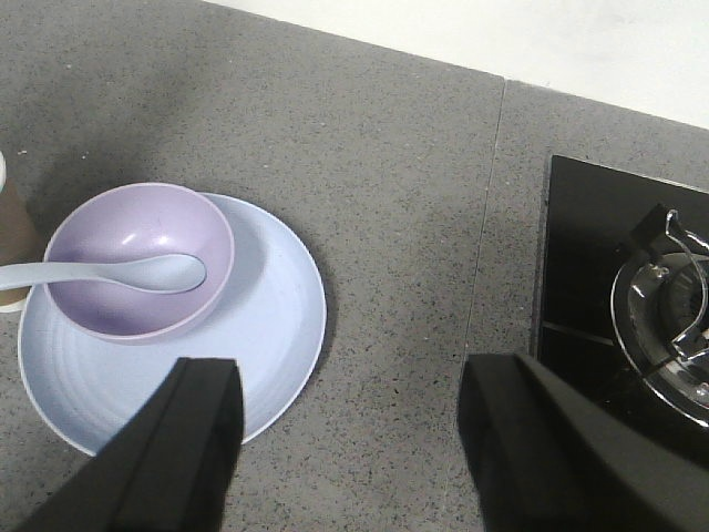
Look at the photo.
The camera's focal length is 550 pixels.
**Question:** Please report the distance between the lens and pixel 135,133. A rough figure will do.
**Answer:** Maybe 21 in.

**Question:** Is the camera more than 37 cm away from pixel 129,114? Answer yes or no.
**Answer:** yes

